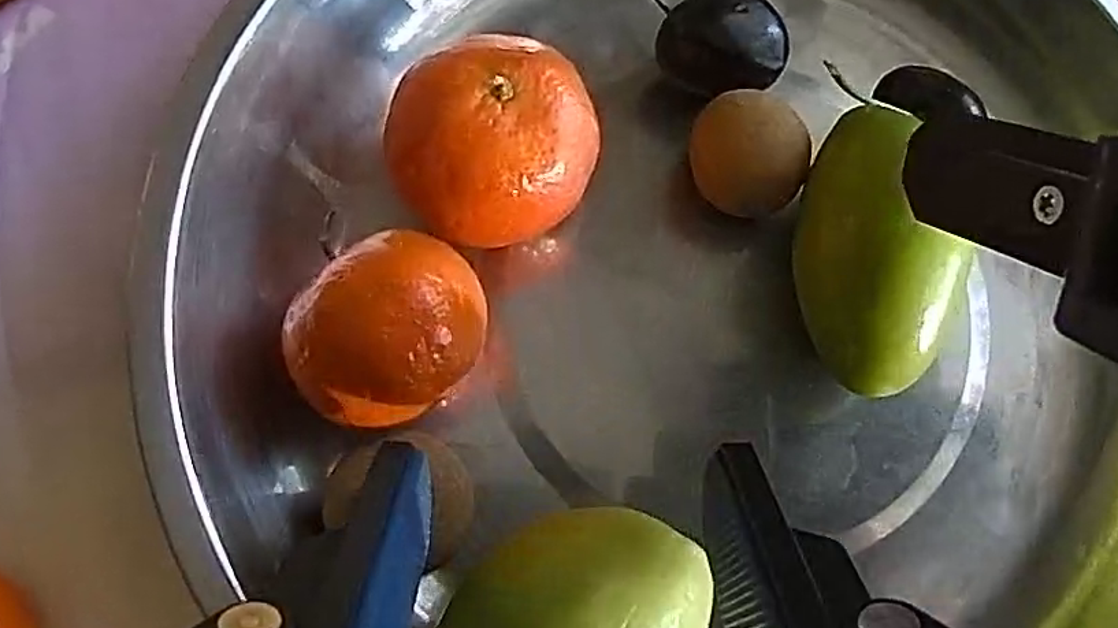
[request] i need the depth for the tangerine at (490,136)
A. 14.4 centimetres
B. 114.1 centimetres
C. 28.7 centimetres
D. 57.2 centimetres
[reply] A
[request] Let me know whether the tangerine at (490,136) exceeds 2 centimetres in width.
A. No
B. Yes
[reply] B
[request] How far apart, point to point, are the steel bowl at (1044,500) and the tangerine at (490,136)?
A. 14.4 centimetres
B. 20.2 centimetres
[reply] A
